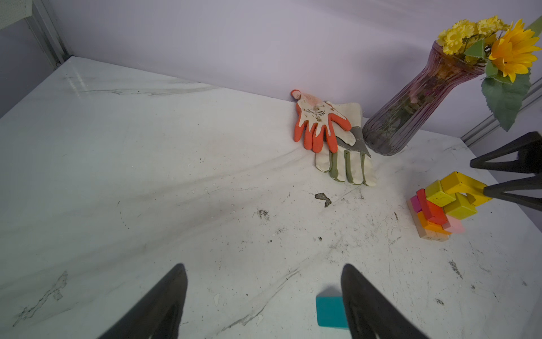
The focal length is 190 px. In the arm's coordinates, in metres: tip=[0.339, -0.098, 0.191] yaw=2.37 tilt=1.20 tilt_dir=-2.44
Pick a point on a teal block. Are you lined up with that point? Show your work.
Teal block: pixel (330, 306)
Going straight down, the gripper lands at: (227, 317)
Error right in the picture ~ 0.125 m
Error up in the picture ~ 0.010 m
Picture right, in the arm's axes = (cos(yaw), sin(yaw)) = (cos(2.37), sin(2.37)) = (-0.717, 0.697)
Picture up, in the arm's axes = (-sin(yaw), cos(yaw)) = (-0.697, -0.717)
Move = error right * picture right + error up * picture up = 0.125 * (-0.717, 0.697) + 0.010 * (-0.697, -0.717) = (-0.097, 0.080) m
Goal = tip + move = (0.339, -0.098) + (-0.097, 0.080) = (0.242, -0.018) m
Length of the move = sqrt((-0.097)**2 + 0.080**2) = 0.126 m
Lined up (within 0.02 m)? 0.126 >= 0.02, so no
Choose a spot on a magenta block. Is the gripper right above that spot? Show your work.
Magenta block: pixel (415, 201)
Going straight down, the gripper lands at: (227, 317)
Error right in the picture ~ 0.345 m
Error up in the picture ~ 0.173 m
Picture right, in the arm's axes = (cos(yaw), sin(yaw)) = (cos(2.37), sin(2.37)) = (-0.717, 0.697)
Picture up, in the arm's axes = (-sin(yaw), cos(yaw)) = (-0.697, -0.717)
Move = error right * picture right + error up * picture up = 0.345 * (-0.717, 0.697) + 0.173 * (-0.697, -0.717) = (-0.368, 0.116) m
Goal = tip + move = (0.339, -0.098) + (-0.368, 0.116) = (-0.029, 0.018) m
Length of the move = sqrt((-0.368)**2 + 0.116**2) = 0.386 m
Lined up (within 0.02 m)? 0.386 >= 0.02, so no
